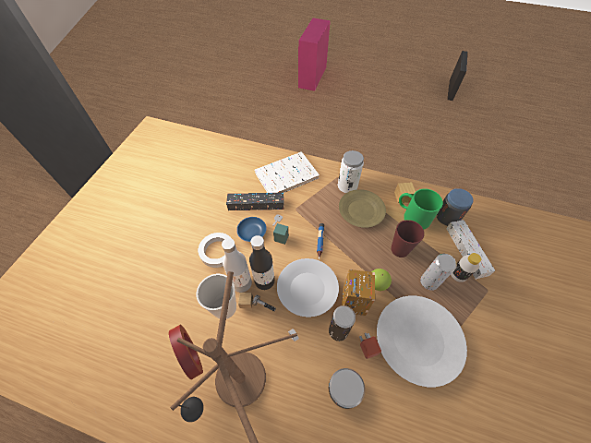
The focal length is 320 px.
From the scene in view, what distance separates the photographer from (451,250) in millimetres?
1013

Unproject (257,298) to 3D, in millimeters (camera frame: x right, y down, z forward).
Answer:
(-106, 213, 897)

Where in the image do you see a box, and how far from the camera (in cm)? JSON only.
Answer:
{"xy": [255, 201], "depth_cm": 107.0}

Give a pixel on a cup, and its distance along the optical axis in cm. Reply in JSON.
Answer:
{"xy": [408, 234], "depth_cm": 98.5}

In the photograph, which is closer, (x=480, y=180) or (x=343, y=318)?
(x=343, y=318)

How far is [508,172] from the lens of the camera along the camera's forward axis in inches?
93.57

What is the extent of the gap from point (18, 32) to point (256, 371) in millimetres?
1297

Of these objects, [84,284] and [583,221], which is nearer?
[84,284]

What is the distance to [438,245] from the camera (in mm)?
1024

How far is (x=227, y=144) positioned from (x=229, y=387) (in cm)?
97.0

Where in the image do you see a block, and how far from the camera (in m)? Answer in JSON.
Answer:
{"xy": [281, 233], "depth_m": 0.980}

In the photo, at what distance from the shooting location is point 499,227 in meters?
1.061

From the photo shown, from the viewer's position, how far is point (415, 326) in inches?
34.56

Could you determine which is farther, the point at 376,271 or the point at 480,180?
the point at 480,180

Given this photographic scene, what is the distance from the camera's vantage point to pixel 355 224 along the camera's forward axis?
1.042 metres

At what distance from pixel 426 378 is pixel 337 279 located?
335mm

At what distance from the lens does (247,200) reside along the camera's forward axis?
1.072 m

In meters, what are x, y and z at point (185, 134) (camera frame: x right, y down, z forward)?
(-0.445, -0.352, 1.306)

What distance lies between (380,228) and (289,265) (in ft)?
1.081

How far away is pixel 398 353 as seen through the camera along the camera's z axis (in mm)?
839
